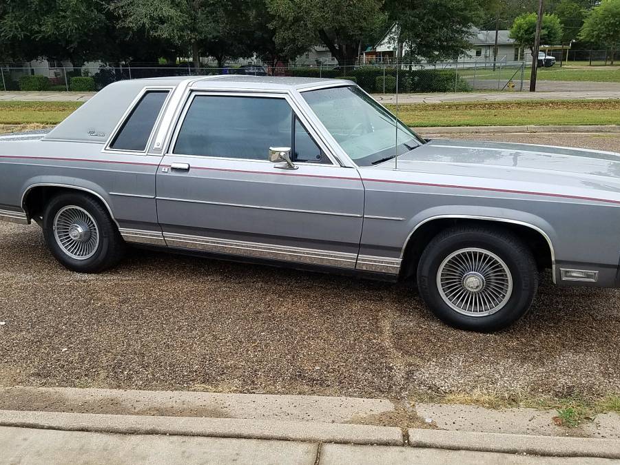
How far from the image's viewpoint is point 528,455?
2954 mm

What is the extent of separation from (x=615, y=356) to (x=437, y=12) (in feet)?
104

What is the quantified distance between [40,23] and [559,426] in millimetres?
34044

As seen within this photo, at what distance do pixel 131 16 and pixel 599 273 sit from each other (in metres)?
30.3

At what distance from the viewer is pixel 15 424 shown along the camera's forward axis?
3238 millimetres

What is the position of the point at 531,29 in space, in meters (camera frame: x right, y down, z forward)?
(24.59, -22.49, 71.62)

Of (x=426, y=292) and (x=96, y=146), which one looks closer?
(x=426, y=292)

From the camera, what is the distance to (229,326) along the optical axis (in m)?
4.48

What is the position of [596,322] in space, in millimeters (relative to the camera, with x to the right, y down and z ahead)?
(1993, 622, 4478)

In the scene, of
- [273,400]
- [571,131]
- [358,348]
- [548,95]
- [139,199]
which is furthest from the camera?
[548,95]

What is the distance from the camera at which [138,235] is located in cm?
516

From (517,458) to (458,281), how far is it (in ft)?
4.95

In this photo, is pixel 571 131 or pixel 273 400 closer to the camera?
pixel 273 400

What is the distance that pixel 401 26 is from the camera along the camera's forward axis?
108 ft

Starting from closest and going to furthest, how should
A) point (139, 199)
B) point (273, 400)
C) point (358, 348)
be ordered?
1. point (273, 400)
2. point (358, 348)
3. point (139, 199)

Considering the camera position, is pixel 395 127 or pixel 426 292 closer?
pixel 426 292

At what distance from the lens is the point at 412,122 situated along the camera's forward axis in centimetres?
1644

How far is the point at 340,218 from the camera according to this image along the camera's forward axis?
14.4ft

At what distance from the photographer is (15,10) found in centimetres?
3198

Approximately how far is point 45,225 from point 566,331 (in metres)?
4.20

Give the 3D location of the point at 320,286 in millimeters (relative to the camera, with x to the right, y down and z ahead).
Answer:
(86, 440, 5222)

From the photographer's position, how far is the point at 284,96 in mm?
4700

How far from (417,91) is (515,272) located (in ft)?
85.9
